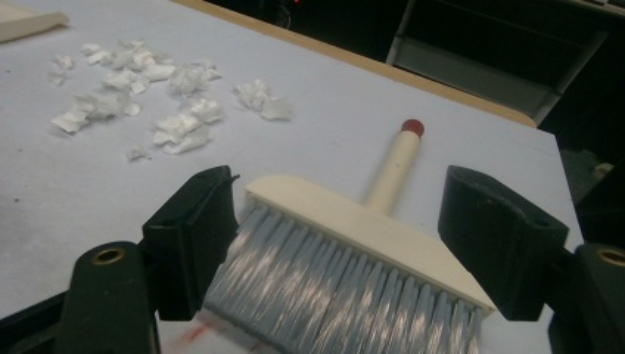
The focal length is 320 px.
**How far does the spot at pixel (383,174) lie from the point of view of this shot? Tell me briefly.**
I'd say 26.8 cm.

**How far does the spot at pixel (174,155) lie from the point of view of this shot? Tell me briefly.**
I'd say 24.7 cm.

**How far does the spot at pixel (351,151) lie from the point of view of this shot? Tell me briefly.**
I'd say 29.4 cm.

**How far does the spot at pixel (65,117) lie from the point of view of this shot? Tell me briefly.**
I'd say 25.6 cm.

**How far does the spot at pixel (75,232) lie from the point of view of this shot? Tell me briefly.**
I'd say 18.6 cm.

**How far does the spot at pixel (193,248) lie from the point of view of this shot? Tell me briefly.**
I'd say 6.9 cm.

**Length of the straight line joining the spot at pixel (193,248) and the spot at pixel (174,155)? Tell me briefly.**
It's about 19.8 cm.

